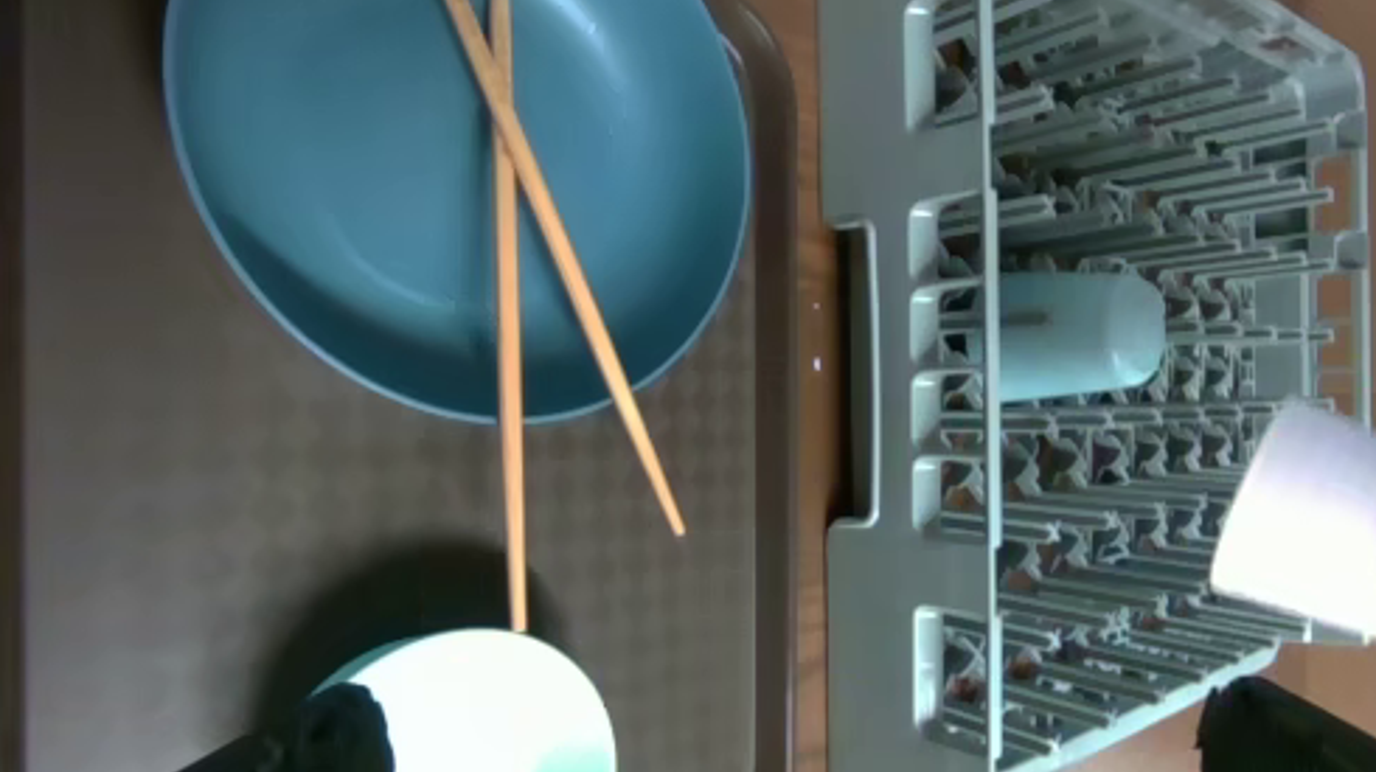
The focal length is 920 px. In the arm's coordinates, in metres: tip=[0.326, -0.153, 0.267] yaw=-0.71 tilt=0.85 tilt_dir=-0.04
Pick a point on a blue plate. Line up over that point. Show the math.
Blue plate: at (324, 105)
Going straight down, the gripper lands at: (235, 518)
Gap right in the picture ≈ 0.022 m
Gap up in the picture ≈ 0.142 m
Picture right, in the arm's axes = (cos(yaw), sin(yaw)) = (cos(-0.71), sin(-0.71)) = (0.758, -0.652)
Picture up, in the arm's axes = (-sin(yaw), cos(yaw)) = (0.652, 0.758)
Move = gap right × picture right + gap up × picture up = 0.022 × (0.758, -0.652) + 0.142 × (0.652, 0.758) = (0.109, 0.093) m
Goal = tip + move = (0.326, -0.153) + (0.109, 0.093) = (0.435, -0.060) m
Length of the move = √(0.109² + 0.093²) = 0.143 m
Lined up already (within 0.02 m)? 0.143 ≥ 0.02, so no
